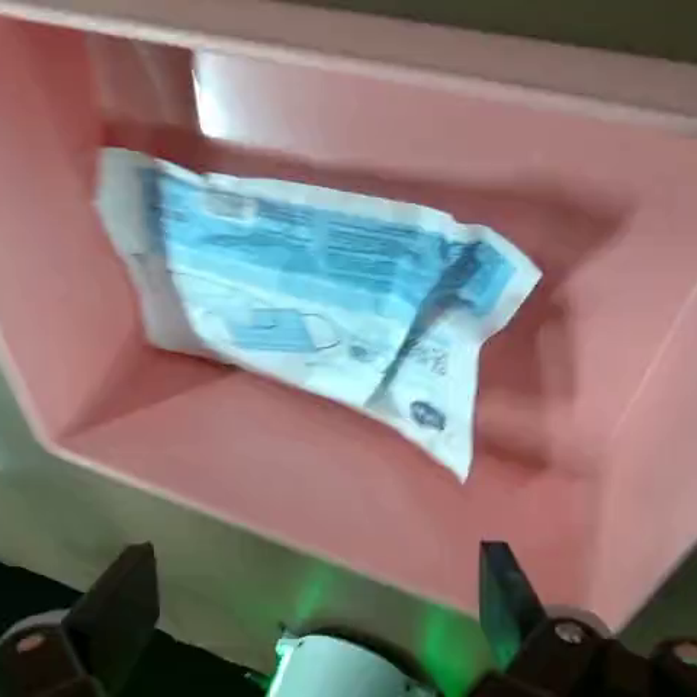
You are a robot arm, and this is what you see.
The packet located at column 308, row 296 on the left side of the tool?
yes
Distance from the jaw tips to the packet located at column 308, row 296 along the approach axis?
0.140m
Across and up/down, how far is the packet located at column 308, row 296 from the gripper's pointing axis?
left by 0.015m, up by 0.066m
